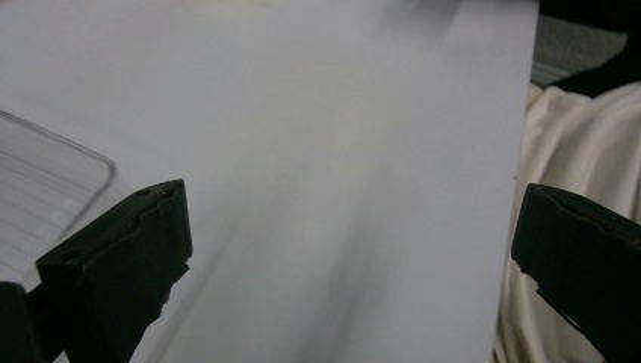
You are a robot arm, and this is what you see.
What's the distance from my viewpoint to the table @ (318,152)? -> Estimated at 25.2cm.
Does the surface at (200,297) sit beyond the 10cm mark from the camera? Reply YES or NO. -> YES.
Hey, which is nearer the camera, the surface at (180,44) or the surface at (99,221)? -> The nearer one is the surface at (99,221).
